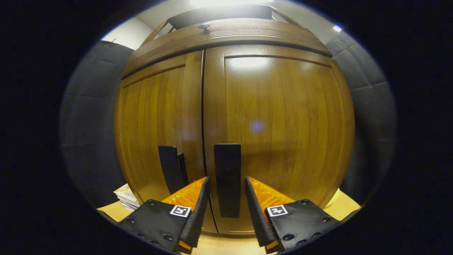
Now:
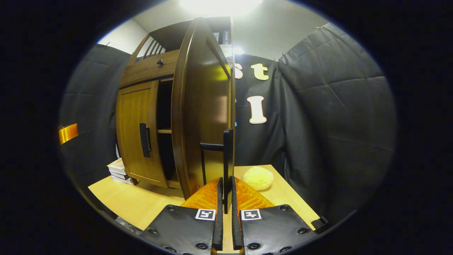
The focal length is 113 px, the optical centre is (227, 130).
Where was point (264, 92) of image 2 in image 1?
hidden
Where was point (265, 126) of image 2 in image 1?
hidden
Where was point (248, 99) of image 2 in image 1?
hidden
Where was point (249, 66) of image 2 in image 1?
hidden
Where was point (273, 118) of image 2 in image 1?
hidden
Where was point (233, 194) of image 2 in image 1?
on the gripper
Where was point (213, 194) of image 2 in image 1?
on the gripper
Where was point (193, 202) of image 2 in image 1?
on the gripper
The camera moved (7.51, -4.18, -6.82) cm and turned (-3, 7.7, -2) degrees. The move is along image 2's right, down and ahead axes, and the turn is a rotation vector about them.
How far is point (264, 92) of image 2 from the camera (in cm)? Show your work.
In image 1: hidden, so can't triangulate
Estimated depth ~ 114.6 cm
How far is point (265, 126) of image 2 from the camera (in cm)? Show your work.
In image 1: hidden, so can't triangulate
Estimated depth ~ 115.4 cm
